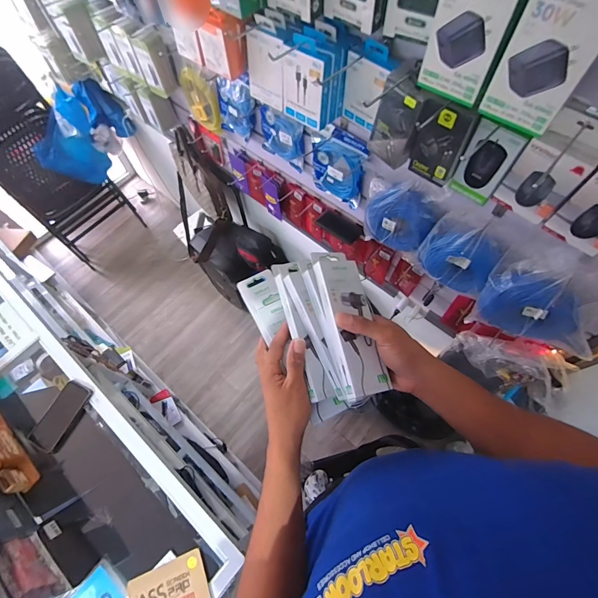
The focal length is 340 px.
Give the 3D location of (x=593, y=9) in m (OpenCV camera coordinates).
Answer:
(0.290, -0.284, 0.350)

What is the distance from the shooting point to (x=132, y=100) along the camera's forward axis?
1.322 meters

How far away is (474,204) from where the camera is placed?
0.707 m

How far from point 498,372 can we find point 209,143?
127.9 centimetres

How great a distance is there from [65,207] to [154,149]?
75.2 centimetres

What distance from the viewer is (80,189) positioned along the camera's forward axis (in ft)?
7.073

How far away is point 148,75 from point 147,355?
153.9 centimetres

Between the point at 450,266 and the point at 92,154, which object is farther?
the point at 92,154

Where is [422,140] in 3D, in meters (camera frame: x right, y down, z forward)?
(0.222, -0.284, 0.625)

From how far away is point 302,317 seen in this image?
0.456 metres

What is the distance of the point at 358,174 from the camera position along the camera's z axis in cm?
88.6

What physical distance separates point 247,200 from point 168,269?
99.6 cm

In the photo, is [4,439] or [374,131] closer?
[374,131]

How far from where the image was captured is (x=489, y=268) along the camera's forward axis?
0.764 meters

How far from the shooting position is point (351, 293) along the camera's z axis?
45.3 cm

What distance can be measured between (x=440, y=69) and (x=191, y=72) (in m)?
0.860

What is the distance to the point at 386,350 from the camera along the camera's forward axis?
16.25 inches

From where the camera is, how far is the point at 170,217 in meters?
2.395

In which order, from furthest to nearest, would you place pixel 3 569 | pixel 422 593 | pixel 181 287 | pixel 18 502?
pixel 181 287
pixel 18 502
pixel 3 569
pixel 422 593

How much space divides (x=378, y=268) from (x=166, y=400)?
116.1 cm

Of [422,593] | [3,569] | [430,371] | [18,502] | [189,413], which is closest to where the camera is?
[422,593]

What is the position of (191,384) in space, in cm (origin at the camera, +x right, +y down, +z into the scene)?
(-62.5, 50.1, 193.7)

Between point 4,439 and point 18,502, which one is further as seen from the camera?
point 4,439
